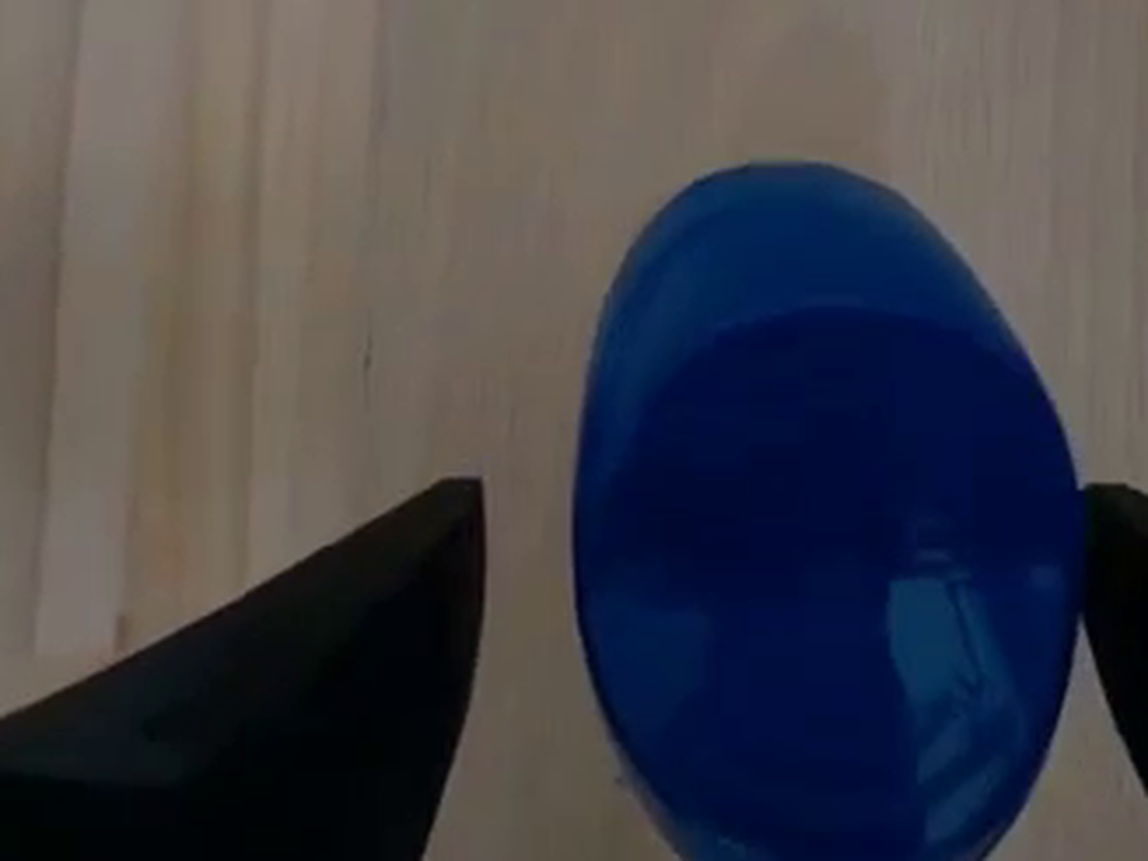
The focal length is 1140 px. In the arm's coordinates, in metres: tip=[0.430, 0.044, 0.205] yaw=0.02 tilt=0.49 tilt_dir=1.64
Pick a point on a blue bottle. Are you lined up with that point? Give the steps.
Blue bottle: pixel (827, 495)
Going straight down, the gripper lands at: (805, 543)
Gap right in the picture ≈ 0.000 m
Gap up in the picture ≈ 0.004 m
Picture right, in the arm's axes = (cos(yaw), sin(yaw)) = (cos(0.02), sin(0.02)) = (1.000, 0.020)
Picture up, in the arm's axes = (-sin(yaw), cos(yaw)) = (-0.020, 1.000)
Move = gap right * picture right + gap up * picture up = 0.000 * (1.000, 0.020) + 0.004 * (-0.020, 1.000) = (0.000, 0.004) m
Goal = tip + move = (0.430, 0.044) + (0.000, 0.004) = (0.430, 0.048) m
Length of the move = sqrt(0.000^2 + 0.004^2) = 0.004 m
Lined up (within 0.02 m)? 0.004 < 0.02, so yes
